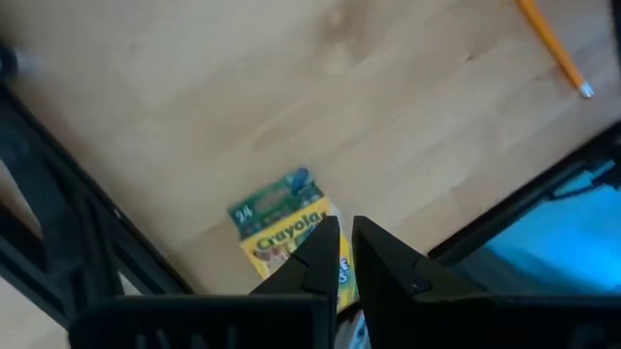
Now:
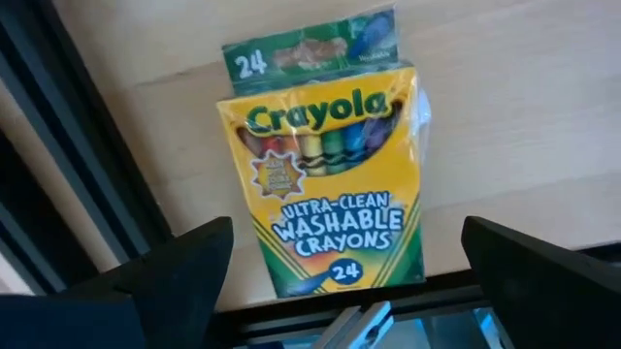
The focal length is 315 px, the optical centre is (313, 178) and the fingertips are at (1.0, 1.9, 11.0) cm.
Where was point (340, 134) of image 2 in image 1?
[302, 237]
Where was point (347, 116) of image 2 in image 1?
[303, 227]
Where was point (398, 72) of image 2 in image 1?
[319, 201]
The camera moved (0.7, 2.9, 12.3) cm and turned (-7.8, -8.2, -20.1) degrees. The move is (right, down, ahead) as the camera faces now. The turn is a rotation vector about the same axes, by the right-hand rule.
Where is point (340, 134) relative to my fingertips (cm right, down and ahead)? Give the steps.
Same point in image 1: (302, 237)
Lens distortion: small
Without the rotation = (302, 237) rotated by (7.8, 8.2, 20.1) degrees = (334, 195)
Disparity in y = 195 - 134 = 61 px
Pixels from centre = 195 - 178 = 17 px
Depth = (focal length * move down - pixels from centre * move ahead) / disparity = (315 * 2.9 - 17 * 12.3) / 61 = (913.5 - 209.1) / 61 = 704.4 / 61 = 11.5 cm
Right of the camera = (x - centre x) * depth / focal length = (340 - 313) * 11.5 / 315 = 1.0 cm
Down from the camera = (y - centre y) * depth / focal length = (134 - 178) * 11.5 / 315 = -1.6 cm
Offset = (right, down, depth) - fingertips = (1.0, -1.6, 11.5) - (1.0, 1.9, 11.0) = (0.0, -3.5, 0.5) cm
If I closed now, would that point be between the fingertips? no
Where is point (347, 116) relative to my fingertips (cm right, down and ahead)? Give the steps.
Same point in image 1: (303, 227)
Lens distortion: small
Without the rotation = (303, 227) rotated by (7.8, 8.2, 20.1) degrees = (339, 186)
Disparity in y = 186 - 116 = 70 px
Pixels from centre = 186 - 178 = 8 px
Depth = (focal length * move down - pixels from centre * move ahead) / disparity = (315 * 2.9 - 8 * 12.3) / 70 = (913.5 - 98.4) / 70 = 815.1 / 70 = 11.6 cm
Right of the camera = (x - centre x) * depth / focal length = (347 - 313) * 11.6 / 315 = 1.3 cm
Down from the camera = (y - centre y) * depth / focal length = (116 - 178) * 11.6 / 315 = -2.3 cm
Offset = (right, down, depth) - fingertips = (1.3, -2.3, 11.6) - (1.0, 1.9, 11.0) = (0.3, -4.2, 0.6) cm
If I closed now, would that point be between the fingertips? no
